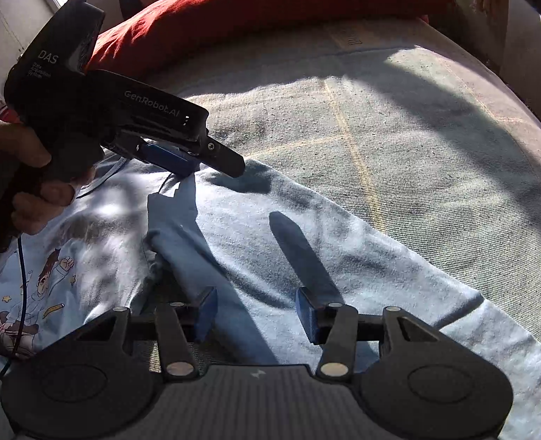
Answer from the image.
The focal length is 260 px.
Input: What depth would a depth sensor at the camera report for the cartoon boy at 52,272? Reply in plain English.
Output: By my estimate, the cartoon boy at 52,272 is 21.7 cm from the camera.
Input: What's the distance from my viewpoint to pixel 465,167? Reply in plain English.
Output: Pixel 465,167 appears at a camera distance of 17.7 cm.
Input: What's the depth of the shirt at 302,237 in this frame? Reply in plain English.
Output: Looking through the camera, the shirt at 302,237 is about 17.8 cm away.
Input: Judge whether pixel 401,148 lies more than 8.3 cm away from the camera. Write 1 for yes and 0 for no.
Output: 1
Input: So how far away from us is the pillow at 249,23 in this picture? Reply in plain English.
Output: The pillow at 249,23 has a depth from the camera of 39.7 cm.
